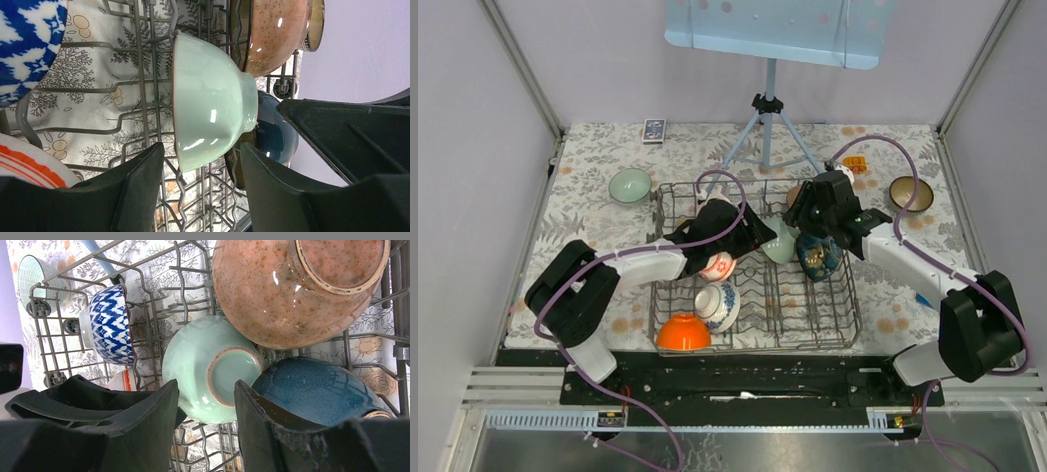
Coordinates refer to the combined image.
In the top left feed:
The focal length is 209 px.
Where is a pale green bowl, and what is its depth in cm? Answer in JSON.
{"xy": [213, 101], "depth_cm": 14.0}
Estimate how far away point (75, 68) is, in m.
0.16
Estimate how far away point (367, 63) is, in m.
0.53
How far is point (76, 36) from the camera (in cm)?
15.6
